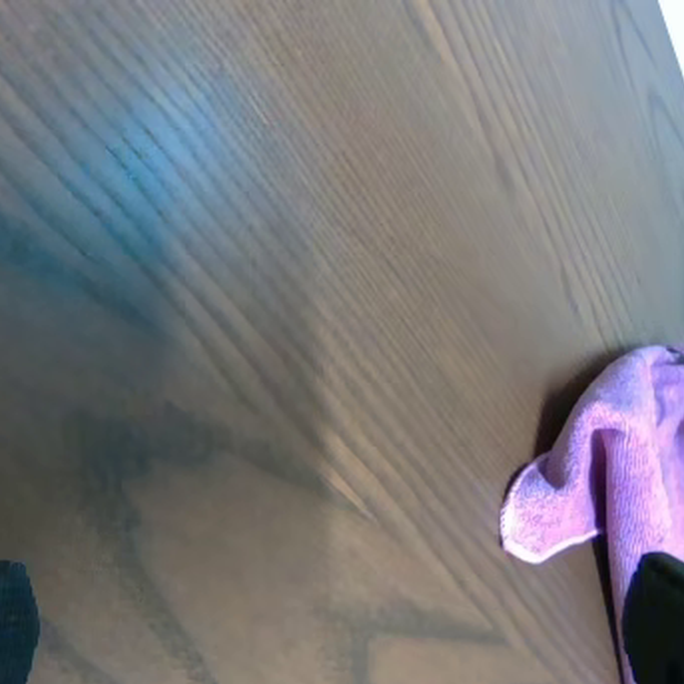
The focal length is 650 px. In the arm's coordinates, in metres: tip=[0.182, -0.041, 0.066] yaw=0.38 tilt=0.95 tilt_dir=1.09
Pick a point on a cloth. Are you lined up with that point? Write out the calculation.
Cloth: pixel (629, 481)
Spot straight below the gripper: (61, 527)
Offset right in the picture ≈ 0.288 m
Offset up in the picture ≈ -0.002 m
Picture right, in the arm's axes = (cos(yaw), sin(yaw)) = (cos(0.38), sin(0.38)) = (0.929, 0.371)
Picture up, in the arm's axes = (-sin(yaw), cos(yaw)) = (-0.371, 0.929)
Move = offset right · picture right + offset up · picture up = 0.288 · (0.929, 0.371) + (-0.002) · (-0.371, 0.929) = (0.268, 0.105) m
New position = tip + move = (0.182, -0.041) + (0.268, 0.105) = (0.450, 0.064) m
Distance to move = √(0.268² + 0.105²) = 0.288 m
Lined up (within 0.02 m)? 0.288 ≥ 0.02, so no
